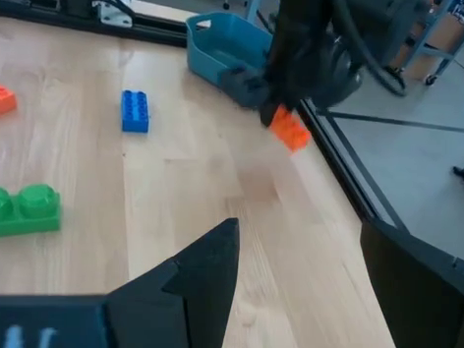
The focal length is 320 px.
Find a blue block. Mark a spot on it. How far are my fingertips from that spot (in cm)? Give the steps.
Where the fingertips would meet: pixel (300, 230), depth ~ 10.9 cm
Blue block: pixel (134, 104), depth ~ 41.5 cm
Ahead = object depth - fingertip depth = 41.5 - 10.9 = 30.6 cm
Right of the fingertips ~ -18.9 cm
Down from the fingertips ~ -11.2 cm
Distance = sqrt(ahead**2 + right**2 + down**2) = sqrt(30.6**2 + (-18.9)**2 + (-11.2)**2) = 37.7 cm
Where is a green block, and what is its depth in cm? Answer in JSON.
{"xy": [5, 214], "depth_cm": 26.3}
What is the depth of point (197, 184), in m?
0.39
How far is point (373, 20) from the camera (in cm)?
27.7
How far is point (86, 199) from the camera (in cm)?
32.4
